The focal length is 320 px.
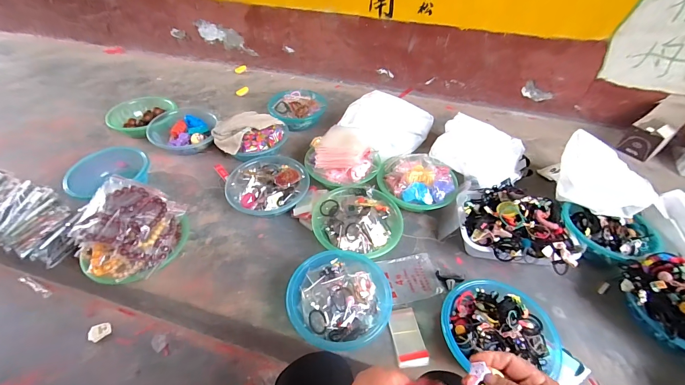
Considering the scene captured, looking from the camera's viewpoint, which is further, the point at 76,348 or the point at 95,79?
the point at 95,79

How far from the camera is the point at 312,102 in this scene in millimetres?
1264

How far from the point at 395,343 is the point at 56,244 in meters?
0.870

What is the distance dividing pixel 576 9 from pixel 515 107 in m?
0.390

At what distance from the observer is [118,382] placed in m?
0.786

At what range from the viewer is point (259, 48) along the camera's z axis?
5.123ft

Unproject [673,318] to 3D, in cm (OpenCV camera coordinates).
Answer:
(67.4, 25.6, 64.6)

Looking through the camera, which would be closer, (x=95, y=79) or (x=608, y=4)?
(x=608, y=4)

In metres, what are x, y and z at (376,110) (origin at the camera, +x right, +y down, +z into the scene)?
(0.130, -0.309, 1.199)

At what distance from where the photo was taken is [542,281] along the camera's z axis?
81.2 centimetres

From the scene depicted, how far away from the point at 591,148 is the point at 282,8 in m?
1.303

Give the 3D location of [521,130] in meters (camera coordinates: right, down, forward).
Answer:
(0.789, -0.276, 1.402)

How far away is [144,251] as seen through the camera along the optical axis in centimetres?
72.1

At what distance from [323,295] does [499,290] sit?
0.404m

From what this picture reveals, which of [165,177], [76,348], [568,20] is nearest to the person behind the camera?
[76,348]

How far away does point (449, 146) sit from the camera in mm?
1096

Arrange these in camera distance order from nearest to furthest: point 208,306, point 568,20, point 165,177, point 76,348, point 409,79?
point 208,306 < point 76,348 < point 165,177 < point 568,20 < point 409,79

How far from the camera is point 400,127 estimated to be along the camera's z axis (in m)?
1.204

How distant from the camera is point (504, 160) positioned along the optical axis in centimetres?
107.0

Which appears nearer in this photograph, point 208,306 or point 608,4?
point 208,306

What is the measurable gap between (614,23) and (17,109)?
2.282 metres

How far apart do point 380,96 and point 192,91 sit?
0.858 m

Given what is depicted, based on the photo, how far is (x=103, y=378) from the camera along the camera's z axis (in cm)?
78.8
